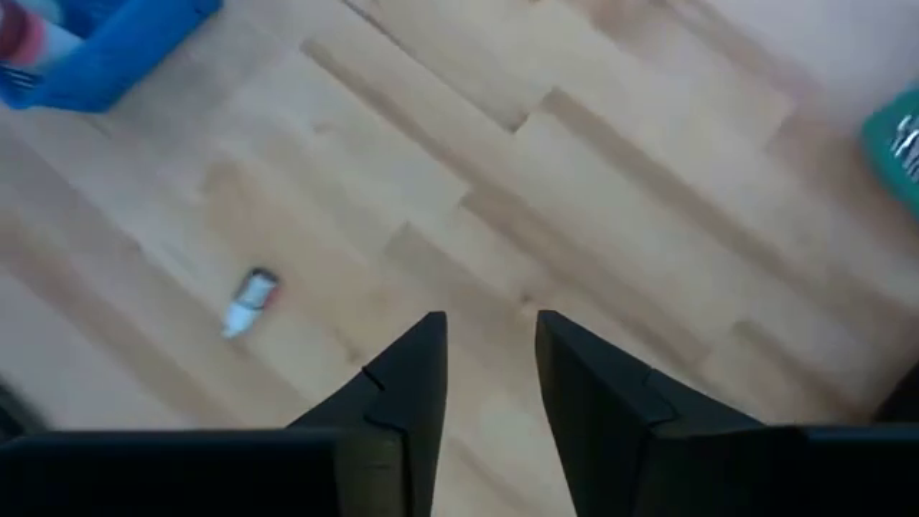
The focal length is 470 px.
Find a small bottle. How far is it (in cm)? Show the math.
Location: (260, 286)
Endpoints: (230, 338), (268, 271)
Span in the image = sqrt((268 - 230)^2 + (338 - 271)^2) = 77 px
Real span ≈ 5.2 cm
Depth = focal length * real span / span in the image = 470 * 5.2 / 77 = 31.7 cm
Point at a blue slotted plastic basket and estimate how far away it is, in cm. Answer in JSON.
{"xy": [132, 30], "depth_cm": 29.1}
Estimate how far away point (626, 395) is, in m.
0.07
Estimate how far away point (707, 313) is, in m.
0.29
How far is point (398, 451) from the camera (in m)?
0.06
